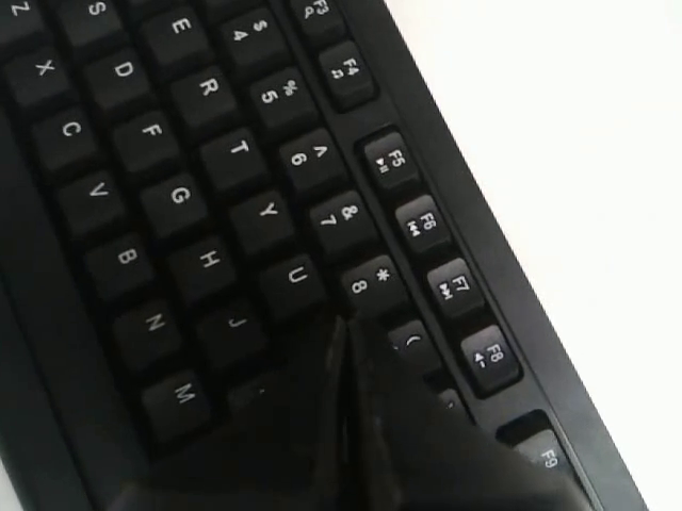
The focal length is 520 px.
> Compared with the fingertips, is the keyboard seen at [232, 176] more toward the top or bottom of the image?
Top.
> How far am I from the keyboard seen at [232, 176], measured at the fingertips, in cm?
Approx. 6.1 cm.
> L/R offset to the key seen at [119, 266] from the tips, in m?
0.058 m left.
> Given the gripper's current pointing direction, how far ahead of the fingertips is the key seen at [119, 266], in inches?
Approx. 1.0 in.
